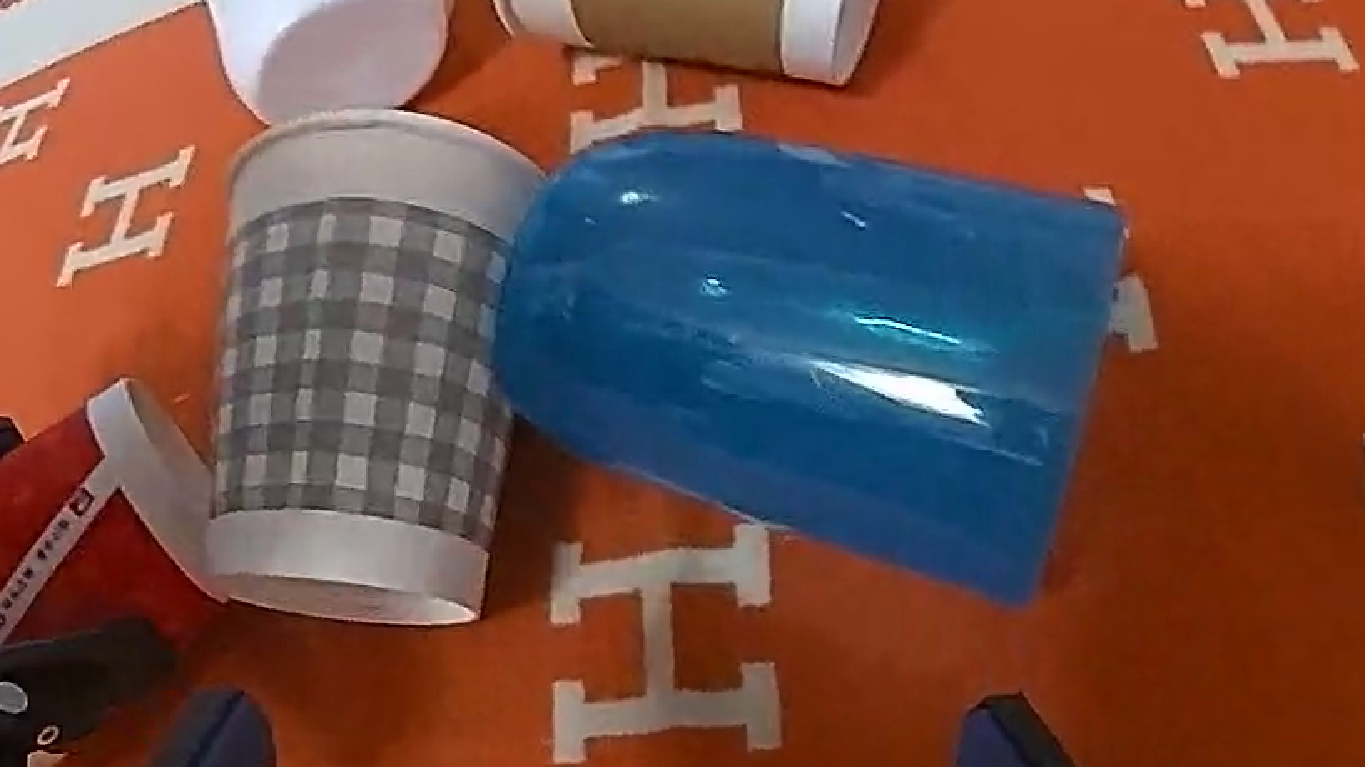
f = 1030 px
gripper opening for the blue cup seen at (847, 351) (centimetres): 6.8
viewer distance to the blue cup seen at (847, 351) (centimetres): 16.4
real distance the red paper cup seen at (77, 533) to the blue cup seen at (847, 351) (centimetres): 15.7
